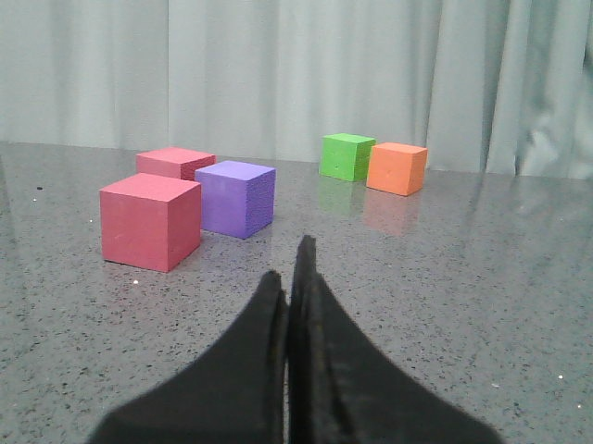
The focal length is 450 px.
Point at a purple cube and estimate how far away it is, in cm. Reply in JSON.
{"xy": [237, 189], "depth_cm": 42.7}
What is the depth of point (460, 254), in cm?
43.9
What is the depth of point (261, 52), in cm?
73.3
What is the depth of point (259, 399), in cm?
6.2
